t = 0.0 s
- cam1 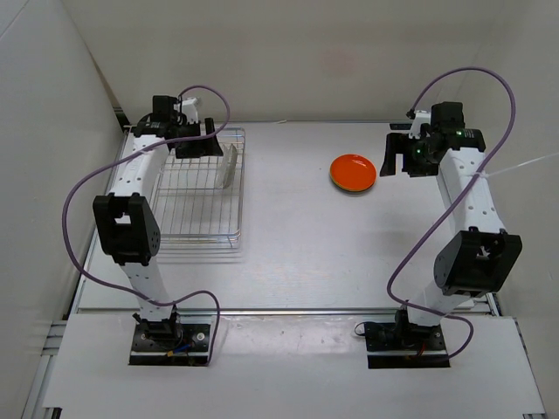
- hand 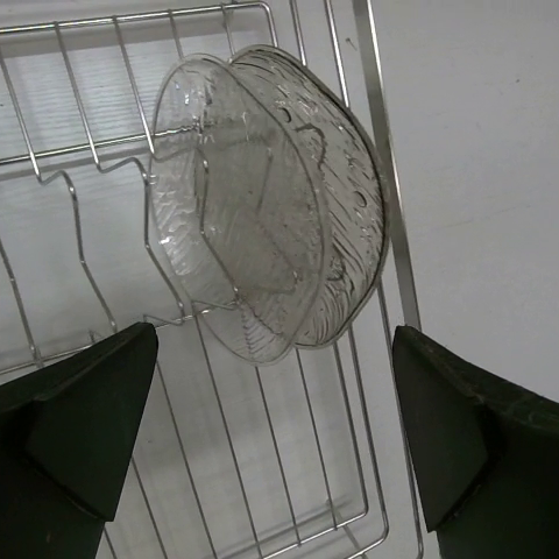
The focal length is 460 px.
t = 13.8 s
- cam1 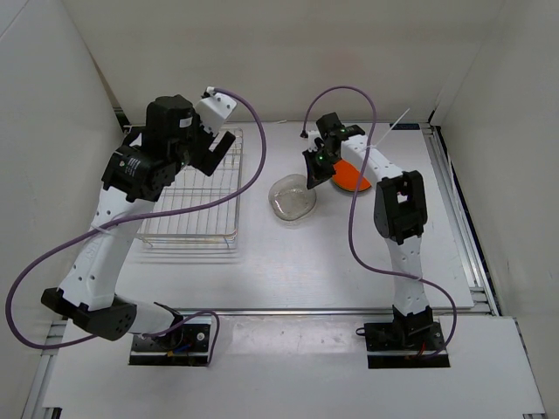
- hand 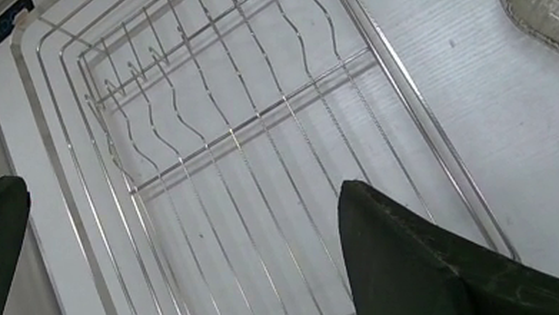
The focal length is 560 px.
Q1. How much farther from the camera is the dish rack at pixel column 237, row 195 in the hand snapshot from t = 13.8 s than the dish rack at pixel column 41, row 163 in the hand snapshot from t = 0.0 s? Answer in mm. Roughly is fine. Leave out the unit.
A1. 287

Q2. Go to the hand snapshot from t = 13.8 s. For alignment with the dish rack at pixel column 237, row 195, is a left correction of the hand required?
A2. no

